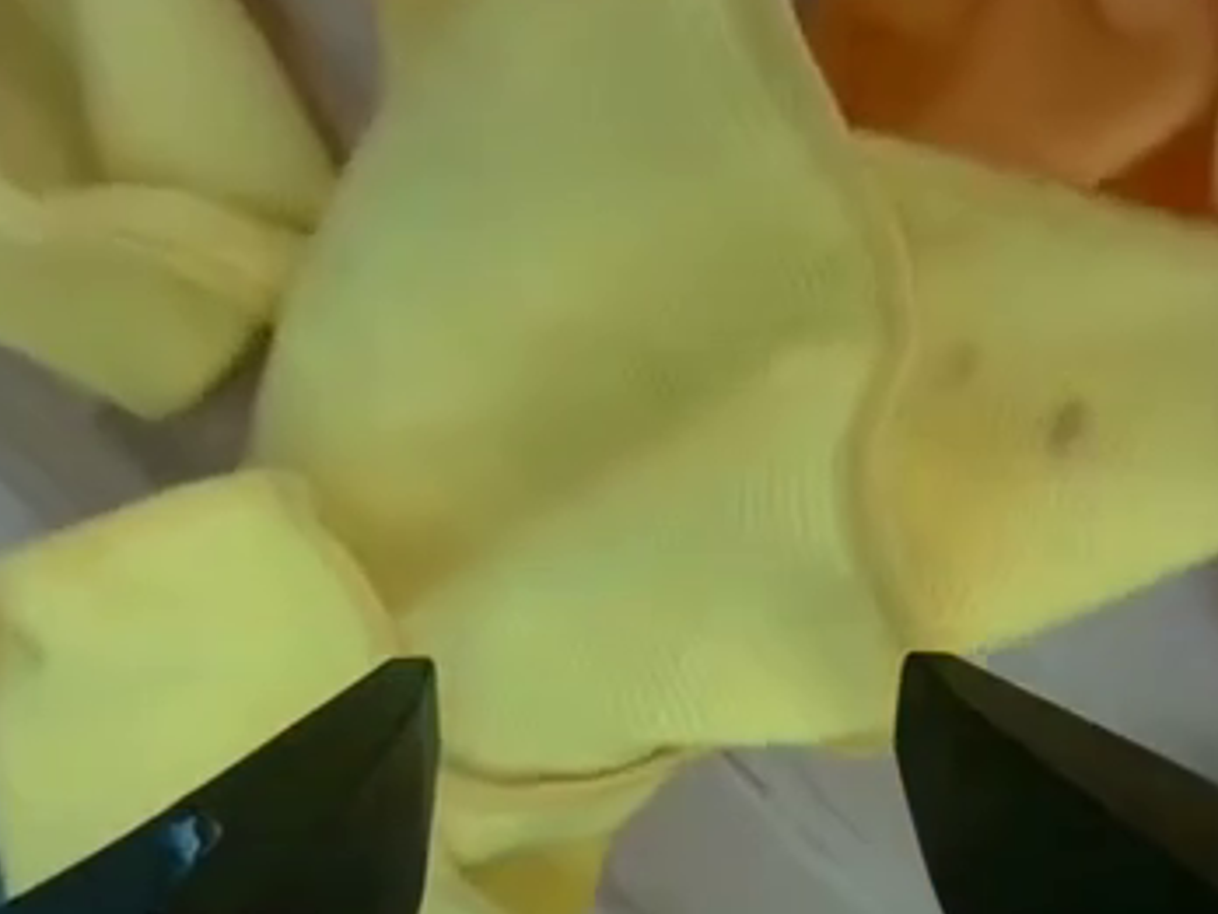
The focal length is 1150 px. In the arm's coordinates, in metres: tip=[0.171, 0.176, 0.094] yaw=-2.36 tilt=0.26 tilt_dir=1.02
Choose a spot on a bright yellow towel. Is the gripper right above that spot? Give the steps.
Bright yellow towel: at (761, 400)
Spot straight below the gripper: (755, 533)
Offset right in the picture ≈ -0.001 m
Offset up in the picture ≈ 0.016 m
Picture right, in the arm's axes = (cos(yaw), sin(yaw)) = (cos(-2.36), sin(-2.36)) = (-0.710, -0.704)
Picture up, in the arm's axes = (-sin(yaw), cos(yaw)) = (0.704, -0.710)
Move = offset right × picture right + offset up × picture up = -0.001 × (-0.710, -0.704) + 0.016 × (0.704, -0.710) = (0.012, -0.011) m
Target = tip + move = (0.171, 0.176) + (0.012, -0.011) = (0.183, 0.165) m
Length of the move = √(0.012² + (-0.011)²) = 0.016 m
Lined up (within 0.02 m)? 0.016 < 0.02, so yes
